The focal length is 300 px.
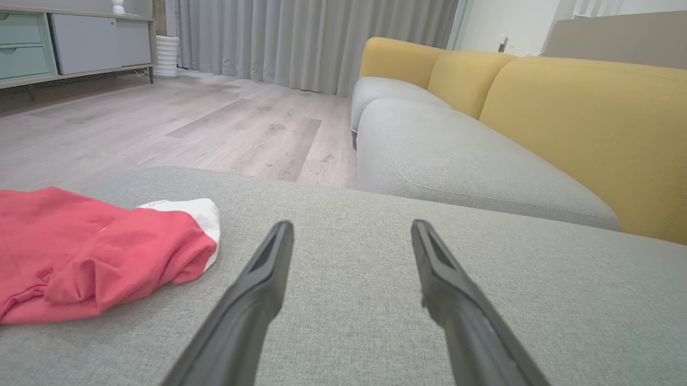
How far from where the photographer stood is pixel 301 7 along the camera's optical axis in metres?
3.165

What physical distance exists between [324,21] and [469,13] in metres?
1.422

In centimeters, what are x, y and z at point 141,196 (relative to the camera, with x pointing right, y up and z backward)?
(-23.7, -0.4, -35.6)

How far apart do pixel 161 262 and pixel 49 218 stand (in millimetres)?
125

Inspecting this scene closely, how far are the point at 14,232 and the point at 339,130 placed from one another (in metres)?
1.979

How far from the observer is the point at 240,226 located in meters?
0.313

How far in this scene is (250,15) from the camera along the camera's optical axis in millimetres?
3218

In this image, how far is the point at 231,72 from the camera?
3.452 meters

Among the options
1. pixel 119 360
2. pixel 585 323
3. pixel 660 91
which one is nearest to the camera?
pixel 119 360

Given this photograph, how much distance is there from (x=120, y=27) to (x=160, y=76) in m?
0.768

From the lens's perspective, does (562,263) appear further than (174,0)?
No

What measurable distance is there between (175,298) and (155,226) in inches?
2.47

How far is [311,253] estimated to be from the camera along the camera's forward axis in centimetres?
28.8

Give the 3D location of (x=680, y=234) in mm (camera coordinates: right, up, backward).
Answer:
(738, -89, -610)

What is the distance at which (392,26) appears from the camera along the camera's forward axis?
3.248 meters

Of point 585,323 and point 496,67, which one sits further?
point 496,67

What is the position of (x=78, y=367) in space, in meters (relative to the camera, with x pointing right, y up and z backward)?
(-0.154, -0.101, -0.167)

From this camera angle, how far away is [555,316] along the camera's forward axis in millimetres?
253

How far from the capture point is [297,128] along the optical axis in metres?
2.039

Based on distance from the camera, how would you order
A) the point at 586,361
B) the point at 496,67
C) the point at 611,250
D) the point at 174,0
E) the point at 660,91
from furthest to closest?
the point at 174,0 > the point at 496,67 > the point at 660,91 > the point at 611,250 > the point at 586,361

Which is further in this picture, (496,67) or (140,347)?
(496,67)

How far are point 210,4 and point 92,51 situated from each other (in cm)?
174.2

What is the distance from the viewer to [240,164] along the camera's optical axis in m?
1.368
